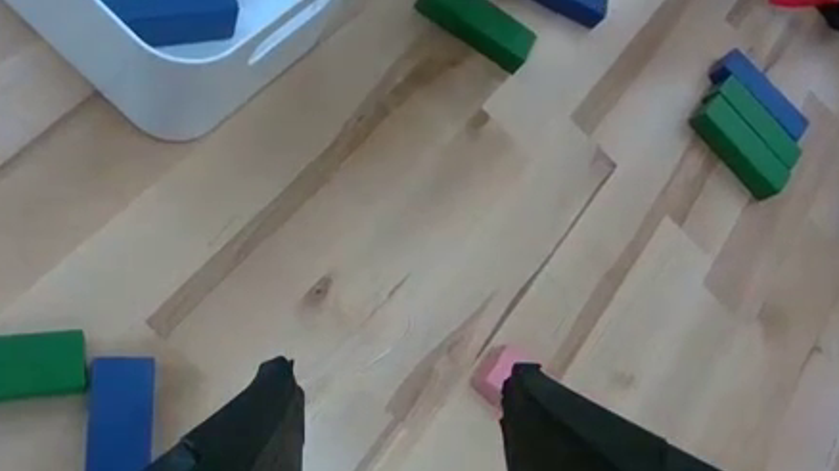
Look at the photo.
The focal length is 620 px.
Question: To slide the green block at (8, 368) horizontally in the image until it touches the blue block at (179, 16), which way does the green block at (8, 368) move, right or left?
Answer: Right.

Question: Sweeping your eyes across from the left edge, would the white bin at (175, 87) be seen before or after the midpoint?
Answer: Before.

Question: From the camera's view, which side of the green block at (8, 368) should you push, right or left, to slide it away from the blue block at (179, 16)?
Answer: Right.

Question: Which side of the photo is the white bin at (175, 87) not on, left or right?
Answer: Right.

